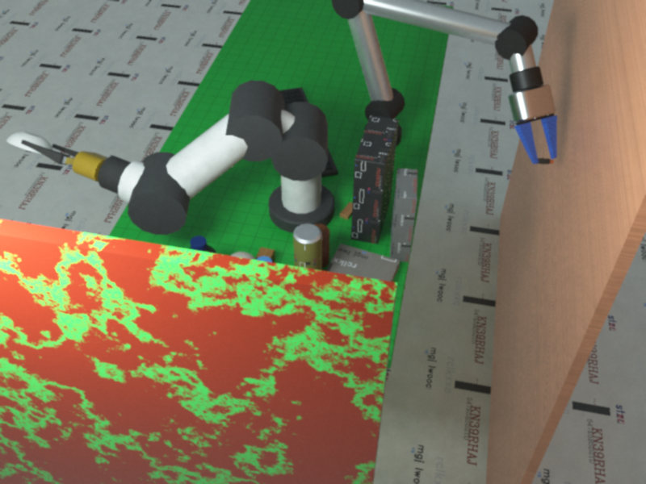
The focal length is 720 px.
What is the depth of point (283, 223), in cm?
151.3
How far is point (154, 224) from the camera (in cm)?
135.7
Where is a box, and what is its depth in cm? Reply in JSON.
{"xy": [404, 214], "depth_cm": 137.7}
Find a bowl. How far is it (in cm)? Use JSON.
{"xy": [28, 138], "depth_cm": 141.5}
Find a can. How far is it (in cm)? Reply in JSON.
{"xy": [308, 246], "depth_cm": 132.8}
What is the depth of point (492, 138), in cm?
315.9
